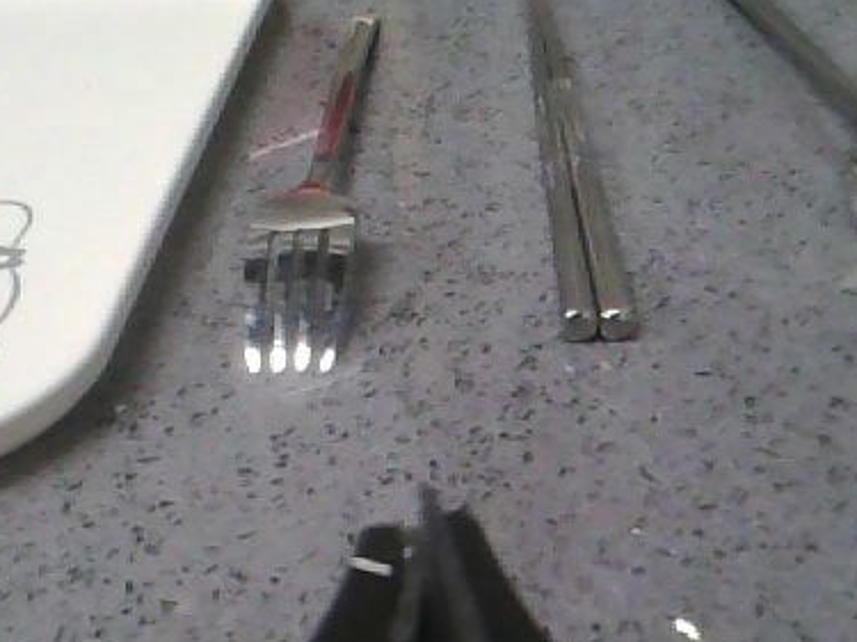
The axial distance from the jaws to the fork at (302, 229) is 5 inches.
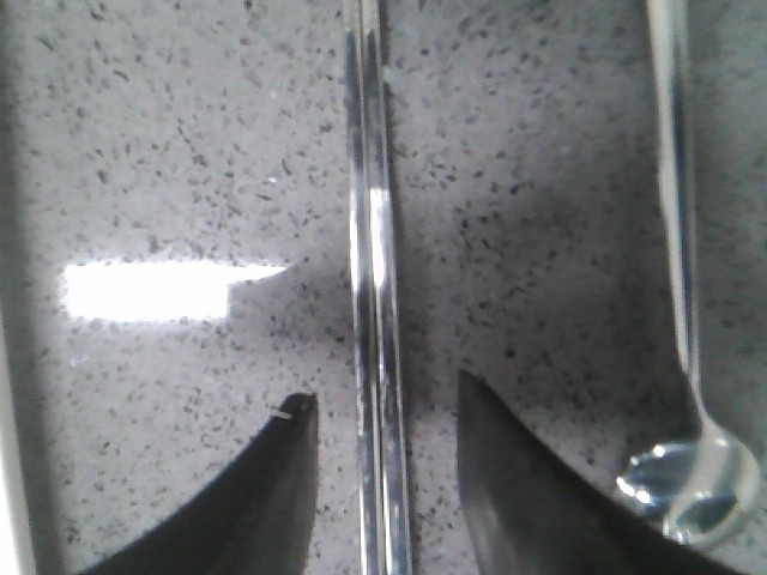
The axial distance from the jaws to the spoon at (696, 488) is 1 inch.
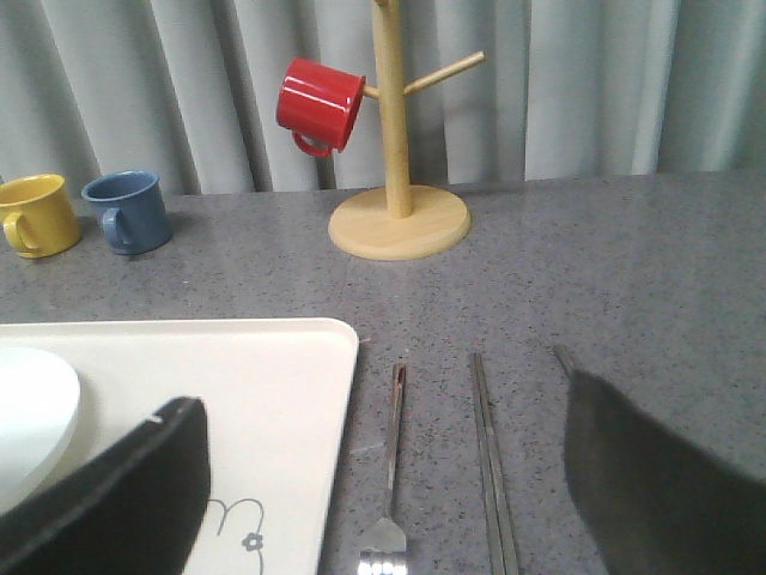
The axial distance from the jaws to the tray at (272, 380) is 11 inches.
